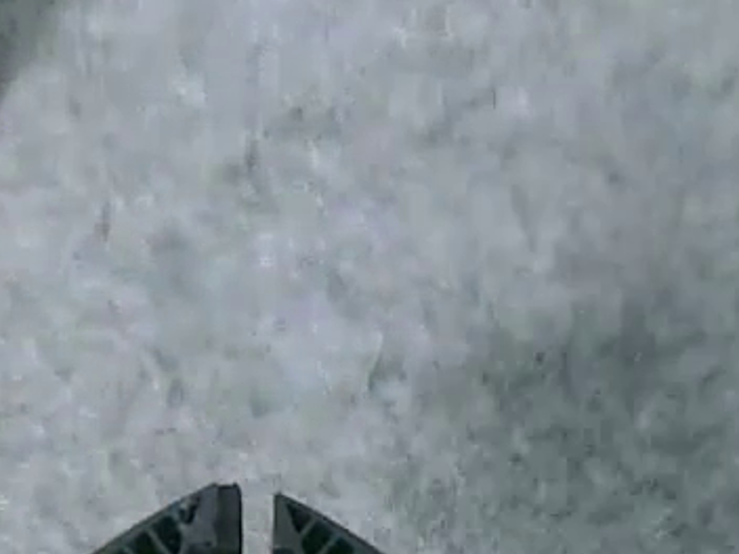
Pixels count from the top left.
Input: How distant is the point at (208, 156) from the point at (347, 68) (meters)? No need to be exact.
Output: 0.05
Input: Tell me how far into the scene the point at (347, 68) sits, measured from the camera. Give it in meters. No need to be exact.
Output: 0.27
Input: Let me know the depth of the point at (402, 91). Give it in meters. No need to be exact.
Output: 0.26
Input: Let me check the distance from the point at (313, 284) to the point at (145, 361). Give it in meters. No need to be exact.
Output: 0.05
Input: Give an estimate of the distance between the point at (605, 345) and the point at (339, 45). Give it in meters. No need to be exact.
Output: 0.11
Input: Range to the point at (313, 284) (meters)? No need to be exact.
Output: 0.24
Input: Checking: how far is the point at (605, 345) from my camera right now (meters)? No need to be exact.
Output: 0.24
